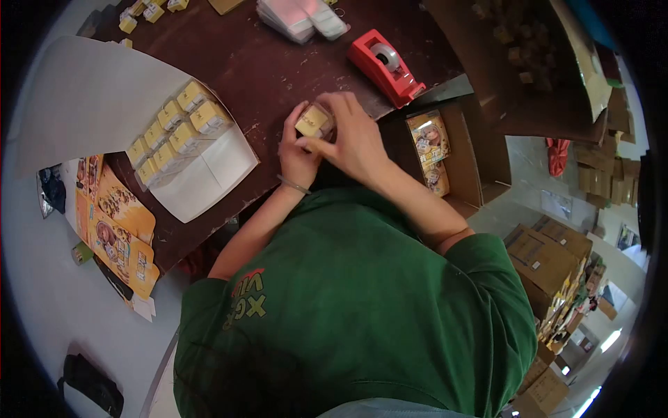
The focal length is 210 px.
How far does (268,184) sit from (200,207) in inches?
5.78

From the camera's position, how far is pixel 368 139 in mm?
274

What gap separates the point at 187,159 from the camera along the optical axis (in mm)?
338

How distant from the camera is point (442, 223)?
1.020 ft

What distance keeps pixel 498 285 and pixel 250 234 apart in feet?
1.222

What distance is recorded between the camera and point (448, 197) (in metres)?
0.831

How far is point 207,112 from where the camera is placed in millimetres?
276

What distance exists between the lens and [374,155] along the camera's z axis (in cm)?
28.0

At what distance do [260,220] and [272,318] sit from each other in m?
0.204

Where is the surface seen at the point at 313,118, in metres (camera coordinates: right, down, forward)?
(-0.024, -0.129, 0.303)

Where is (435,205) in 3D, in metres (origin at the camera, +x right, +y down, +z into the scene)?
(0.170, 0.002, 0.312)

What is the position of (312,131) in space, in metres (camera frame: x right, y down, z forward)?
(-0.024, -0.108, 0.305)

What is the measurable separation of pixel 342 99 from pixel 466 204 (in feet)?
2.381

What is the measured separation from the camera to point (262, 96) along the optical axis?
356 millimetres

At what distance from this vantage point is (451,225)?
313 millimetres

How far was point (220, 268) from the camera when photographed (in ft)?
1.072

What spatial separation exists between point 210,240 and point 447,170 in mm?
1192
